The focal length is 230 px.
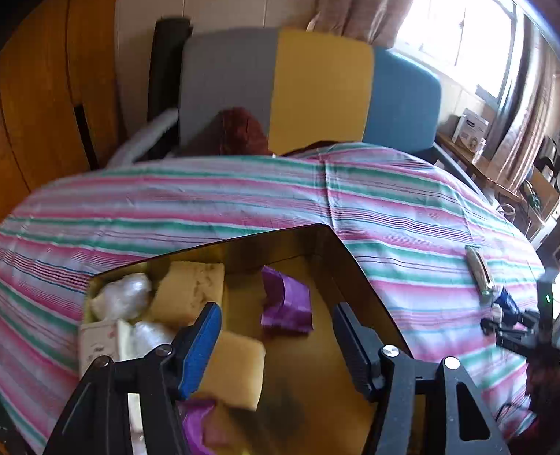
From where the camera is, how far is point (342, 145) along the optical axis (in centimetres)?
48.8

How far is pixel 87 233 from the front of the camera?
27.4 centimetres

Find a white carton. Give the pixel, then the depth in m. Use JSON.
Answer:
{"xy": [96, 346], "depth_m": 0.121}

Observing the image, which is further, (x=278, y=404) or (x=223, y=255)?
(x=223, y=255)

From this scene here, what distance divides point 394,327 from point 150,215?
352 mm

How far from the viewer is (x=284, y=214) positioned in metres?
0.327

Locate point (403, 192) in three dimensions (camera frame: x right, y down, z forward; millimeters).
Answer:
(246, -75, 399)

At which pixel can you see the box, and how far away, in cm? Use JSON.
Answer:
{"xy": [358, 269], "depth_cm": 20.2}

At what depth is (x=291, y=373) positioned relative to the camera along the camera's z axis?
0.178 metres

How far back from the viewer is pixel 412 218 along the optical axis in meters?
0.366

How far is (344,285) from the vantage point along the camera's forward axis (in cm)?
22.5

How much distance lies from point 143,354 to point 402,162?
55.7 cm

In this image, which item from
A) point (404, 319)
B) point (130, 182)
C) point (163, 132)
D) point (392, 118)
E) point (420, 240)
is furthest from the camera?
point (392, 118)

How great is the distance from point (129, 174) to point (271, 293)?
39.0 centimetres

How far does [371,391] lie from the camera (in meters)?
0.056

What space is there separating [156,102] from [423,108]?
1.165m

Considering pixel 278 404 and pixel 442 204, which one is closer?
pixel 278 404

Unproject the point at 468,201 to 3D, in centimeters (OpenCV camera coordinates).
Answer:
(49.1, -8.1, 43.4)

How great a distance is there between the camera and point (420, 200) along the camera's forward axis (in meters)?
0.394

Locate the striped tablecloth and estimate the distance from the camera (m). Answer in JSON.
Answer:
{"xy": [245, 195], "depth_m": 0.352}

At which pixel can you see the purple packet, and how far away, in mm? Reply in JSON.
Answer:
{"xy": [287, 302], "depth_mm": 187}
